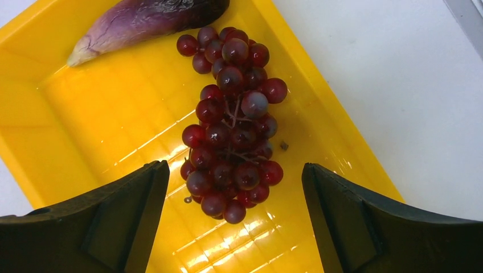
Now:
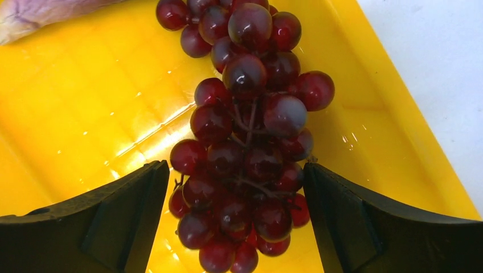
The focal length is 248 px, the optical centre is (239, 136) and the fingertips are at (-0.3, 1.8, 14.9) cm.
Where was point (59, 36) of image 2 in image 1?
[109, 61]
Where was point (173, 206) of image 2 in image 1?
[183, 171]
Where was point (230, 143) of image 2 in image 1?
[221, 125]
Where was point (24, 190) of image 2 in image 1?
[77, 169]
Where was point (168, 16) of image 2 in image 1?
[184, 47]
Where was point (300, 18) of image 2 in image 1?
[269, 49]
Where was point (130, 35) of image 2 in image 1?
[157, 60]
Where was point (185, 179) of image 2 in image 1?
[191, 150]
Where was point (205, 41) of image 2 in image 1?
[208, 61]
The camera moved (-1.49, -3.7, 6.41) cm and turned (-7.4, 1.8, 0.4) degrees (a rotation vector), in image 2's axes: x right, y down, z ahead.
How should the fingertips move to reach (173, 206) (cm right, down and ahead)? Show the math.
Same point in image 1: (183, 171)
Lens distortion: small
Without the rotation = (183, 171) rotated by (7.4, -1.8, -0.4) degrees = (175, 139)
Disparity in y = 139 - 206 = -67 px
Pixels from centre = 139 - 136 = 3 px
Depth = (focal length · move down - pixels from centre · move ahead) / disparity = (248 · (-3.7) - 3 · 6.41) / (-67) = (-917.6 - 19.23) / (-67) = -936.83 / (-67) = 14.0 cm
Right of the camera = (x - centre x) · depth / focal length = (173 - 239) · 14.0 / 248 = -3.7 cm
Down from the camera = (y - centre y) · depth / focal length = (206 - 136) · 14.0 / 248 = 4.0 cm
From the fingertips = (right, down, depth) - fingertips = (-3.7, 4.0, 14.0) - (-0.3, 1.8, 14.9) = (-3.4, 2.2, -0.9) cm
Between the fingers? maybe
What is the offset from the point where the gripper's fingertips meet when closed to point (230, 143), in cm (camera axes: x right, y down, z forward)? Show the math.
Same point in image 1: (221, 125)
Lens distortion: small
Without the rotation = (221, 125) rotated by (7.4, -1.8, -0.4) degrees = (213, 93)
Disparity in y = 93 - 143 = -50 px
Pixels from centre = 93 - 136 = -43 px
Depth = (focal length · move down - pixels from centre · move ahead) / disparity = (248 · (-3.7) - (-43) · 6.41) / (-50) = (-917.6 - (-275.63)) / (-50) = -641.97 / (-50) = 12.8 cm
Right of the camera = (x - centre x) · depth / focal length = (230 - 239) · 12.8 / 248 = -0.5 cm
Down from the camera = (y - centre y) · depth / focal length = (143 - 136) · 12.8 / 248 = 0.4 cm
From the fingertips = (right, down, depth) - fingertips = (-0.5, 0.4, 12.8) - (-0.3, 1.8, 14.9) = (-0.2, -1.4, -2.1) cm
Between the fingers? no
